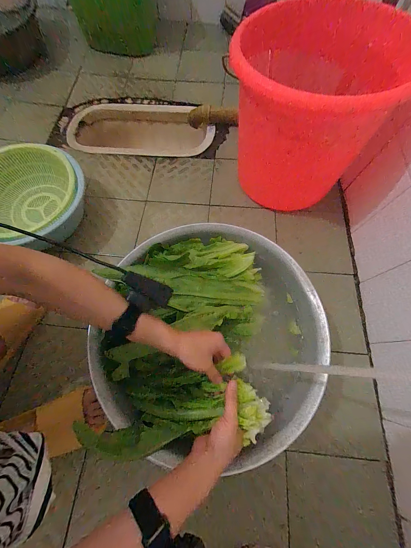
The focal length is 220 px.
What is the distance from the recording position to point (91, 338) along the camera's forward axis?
396 millimetres

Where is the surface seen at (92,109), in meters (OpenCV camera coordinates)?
(-0.457, -0.663, 0.894)

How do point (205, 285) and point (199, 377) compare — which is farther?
point (205, 285)

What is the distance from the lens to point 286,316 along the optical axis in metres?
0.458

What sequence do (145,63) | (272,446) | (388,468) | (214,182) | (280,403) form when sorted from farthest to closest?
(145,63) > (214,182) > (388,468) > (280,403) > (272,446)

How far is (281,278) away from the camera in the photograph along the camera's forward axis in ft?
1.550

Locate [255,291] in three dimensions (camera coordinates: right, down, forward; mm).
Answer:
(108, 37, 476)

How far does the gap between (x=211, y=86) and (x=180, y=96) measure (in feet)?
0.511

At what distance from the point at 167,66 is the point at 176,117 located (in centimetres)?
17.7

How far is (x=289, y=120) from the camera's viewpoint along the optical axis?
55.6 cm

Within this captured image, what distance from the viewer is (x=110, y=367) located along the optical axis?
38.8 centimetres

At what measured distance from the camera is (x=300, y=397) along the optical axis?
15.36 inches

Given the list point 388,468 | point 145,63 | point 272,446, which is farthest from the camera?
point 145,63

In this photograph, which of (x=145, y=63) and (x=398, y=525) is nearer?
(x=398, y=525)

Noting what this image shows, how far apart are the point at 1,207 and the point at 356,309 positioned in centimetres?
100.3

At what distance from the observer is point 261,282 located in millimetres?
485

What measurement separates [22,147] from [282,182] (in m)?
0.782

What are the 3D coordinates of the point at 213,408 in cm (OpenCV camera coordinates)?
(1.3, 20.8, 34.2)

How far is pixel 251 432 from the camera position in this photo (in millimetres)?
311

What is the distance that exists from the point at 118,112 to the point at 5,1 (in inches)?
18.30

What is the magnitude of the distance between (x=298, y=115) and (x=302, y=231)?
0.288 metres

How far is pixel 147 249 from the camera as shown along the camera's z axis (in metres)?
0.482

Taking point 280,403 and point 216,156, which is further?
point 216,156
